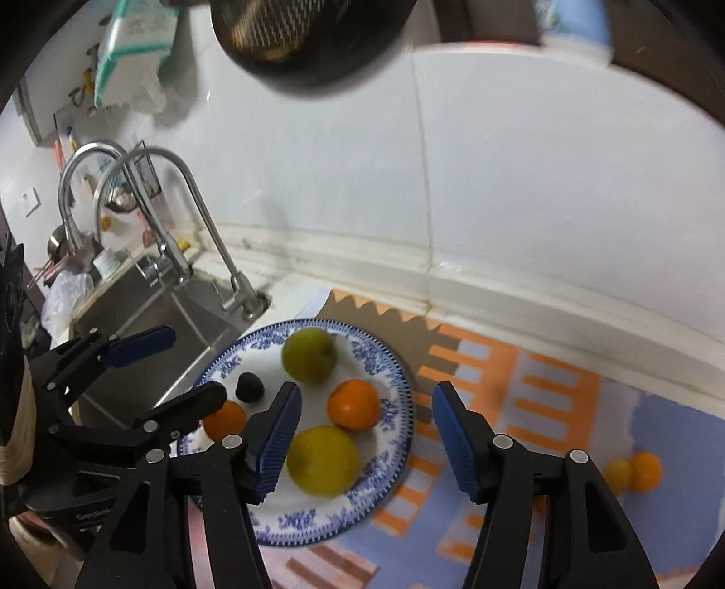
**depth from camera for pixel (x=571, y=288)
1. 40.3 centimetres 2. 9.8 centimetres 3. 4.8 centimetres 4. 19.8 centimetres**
4. 19.8 centimetres

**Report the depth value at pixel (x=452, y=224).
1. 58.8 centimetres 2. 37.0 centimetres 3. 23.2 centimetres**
3. 23.2 centimetres

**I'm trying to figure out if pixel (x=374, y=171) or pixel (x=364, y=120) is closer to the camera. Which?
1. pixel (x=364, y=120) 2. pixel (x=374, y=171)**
1. pixel (x=364, y=120)

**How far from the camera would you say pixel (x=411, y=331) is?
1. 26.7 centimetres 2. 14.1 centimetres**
1. 26.7 centimetres

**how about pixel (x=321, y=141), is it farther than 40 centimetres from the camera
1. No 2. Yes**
1. No

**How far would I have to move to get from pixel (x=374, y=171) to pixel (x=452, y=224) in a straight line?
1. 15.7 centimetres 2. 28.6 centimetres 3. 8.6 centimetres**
3. 8.6 centimetres

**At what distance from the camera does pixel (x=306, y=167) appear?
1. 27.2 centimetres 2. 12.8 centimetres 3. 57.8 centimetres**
1. 27.2 centimetres

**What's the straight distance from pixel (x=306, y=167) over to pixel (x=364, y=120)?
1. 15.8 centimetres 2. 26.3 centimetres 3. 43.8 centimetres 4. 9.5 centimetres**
4. 9.5 centimetres

